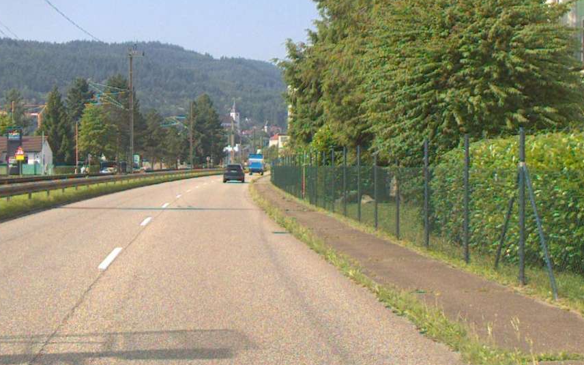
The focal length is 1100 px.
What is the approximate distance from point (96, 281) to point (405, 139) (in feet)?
29.3

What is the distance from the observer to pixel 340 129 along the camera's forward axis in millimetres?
36149

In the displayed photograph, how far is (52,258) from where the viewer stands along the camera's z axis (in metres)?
17.3

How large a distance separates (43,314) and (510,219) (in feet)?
23.7

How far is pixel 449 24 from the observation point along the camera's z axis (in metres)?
20.5

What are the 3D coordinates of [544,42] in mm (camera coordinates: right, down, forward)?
(4507, -2395, 20209)

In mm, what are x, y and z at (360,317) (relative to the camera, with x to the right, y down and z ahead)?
(691, 1315, 11354)

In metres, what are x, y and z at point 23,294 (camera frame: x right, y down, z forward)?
(-3.14, 1.25, 12.72)

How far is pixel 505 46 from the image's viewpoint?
20002 mm

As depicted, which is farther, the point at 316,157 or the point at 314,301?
the point at 316,157

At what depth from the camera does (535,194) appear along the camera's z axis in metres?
14.3

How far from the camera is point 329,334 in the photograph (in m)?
10.2

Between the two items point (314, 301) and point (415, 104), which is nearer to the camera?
point (314, 301)

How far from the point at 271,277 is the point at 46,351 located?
6545 millimetres

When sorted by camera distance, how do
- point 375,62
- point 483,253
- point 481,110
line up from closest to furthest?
1. point 483,253
2. point 481,110
3. point 375,62

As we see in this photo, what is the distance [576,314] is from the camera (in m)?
11.1

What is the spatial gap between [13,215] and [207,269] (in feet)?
49.1

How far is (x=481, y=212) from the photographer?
16.9 metres

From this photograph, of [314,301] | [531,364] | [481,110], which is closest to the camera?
[531,364]

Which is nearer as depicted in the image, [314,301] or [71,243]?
[314,301]

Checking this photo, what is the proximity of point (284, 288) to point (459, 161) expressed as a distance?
18.2 feet

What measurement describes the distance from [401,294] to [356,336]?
2.30 metres

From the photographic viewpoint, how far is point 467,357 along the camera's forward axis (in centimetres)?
919
